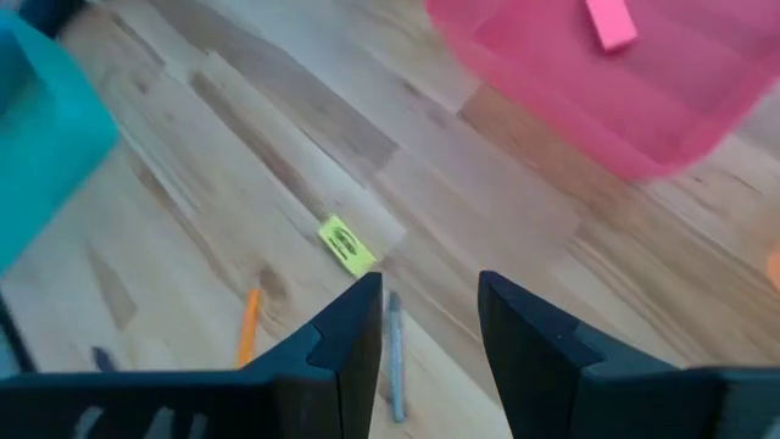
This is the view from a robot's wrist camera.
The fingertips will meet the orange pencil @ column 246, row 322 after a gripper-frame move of 13.4 centimeters left, 13.7 centimeters down and 18.0 centimeters forward.
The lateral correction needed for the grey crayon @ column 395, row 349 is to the left.
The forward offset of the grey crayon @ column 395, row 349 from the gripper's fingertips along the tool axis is 13.5 centimeters.
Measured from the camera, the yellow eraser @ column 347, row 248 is 30.5 centimeters away.
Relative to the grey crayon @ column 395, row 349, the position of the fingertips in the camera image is higher.
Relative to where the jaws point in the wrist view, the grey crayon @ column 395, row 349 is 12.9 centimeters down.
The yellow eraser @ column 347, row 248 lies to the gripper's left.
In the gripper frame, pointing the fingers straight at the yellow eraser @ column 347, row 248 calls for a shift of 4.8 centimeters left and 7.1 centimeters down.
